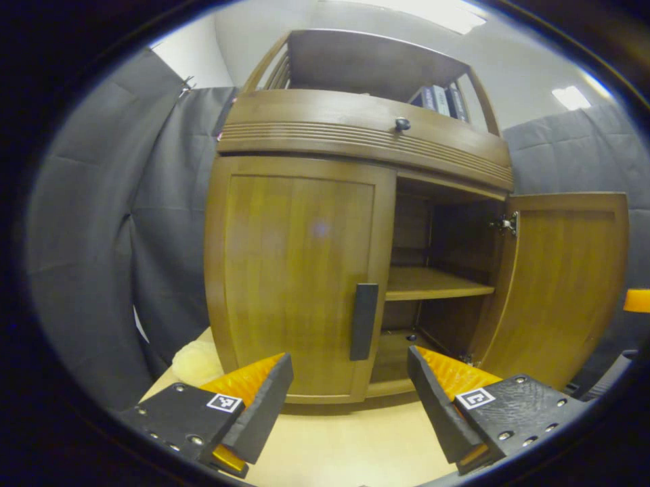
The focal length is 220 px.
<question>Between point column 452, row 362 and point column 242, row 396, how far is it? [centimetres] Spell it out.</question>
<answer>twelve centimetres</answer>
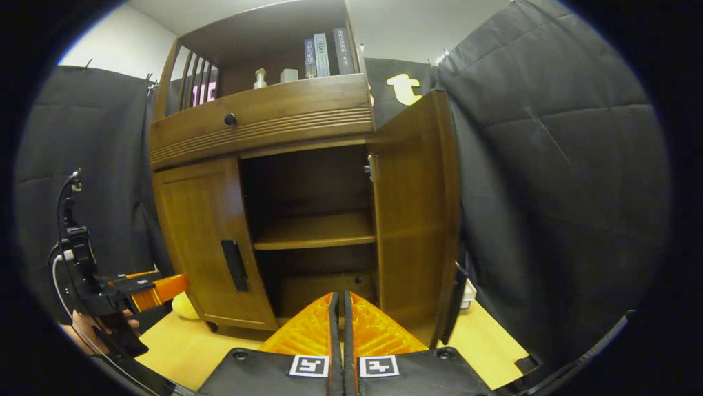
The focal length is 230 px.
<question>Between the drawer knob at column 231, row 118 and point column 332, row 259, how far is it? [centimetres] Spell it out.</question>
<answer>sixty-eight centimetres</answer>
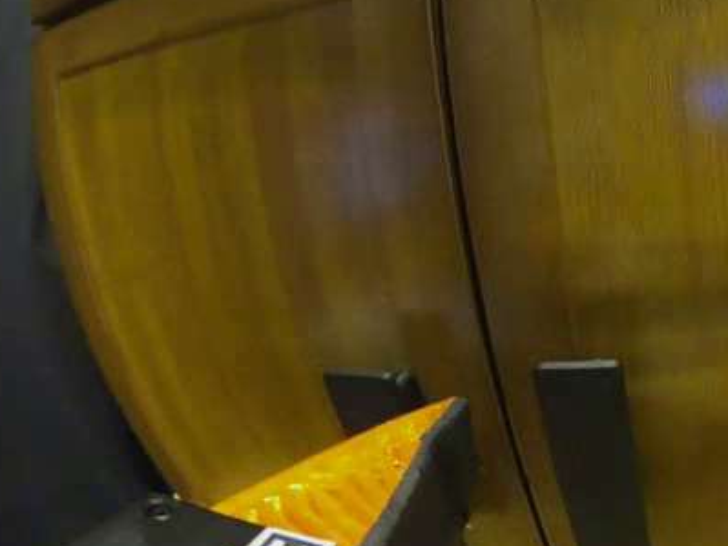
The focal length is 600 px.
<question>Between point column 592, row 254 and point column 457, row 236, how far is it? [centimetres] Spell it out.</question>
<answer>five centimetres</answer>
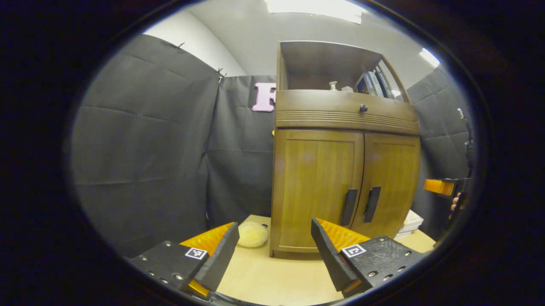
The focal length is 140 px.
<question>Between the shoe cabinet at column 345, row 170 and point column 335, row 208, how far is it? [centimetres] Spell it out.</question>
<answer>fifteen centimetres</answer>
